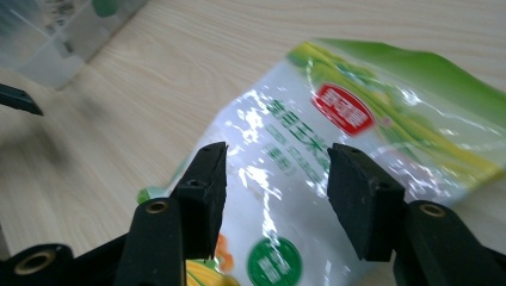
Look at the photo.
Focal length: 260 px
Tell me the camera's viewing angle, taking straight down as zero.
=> around 33 deg
